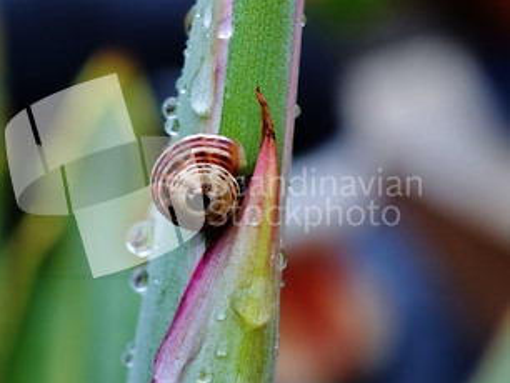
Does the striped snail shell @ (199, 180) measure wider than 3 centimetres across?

No.

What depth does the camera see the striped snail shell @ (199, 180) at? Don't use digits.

Fifteen centimetres.

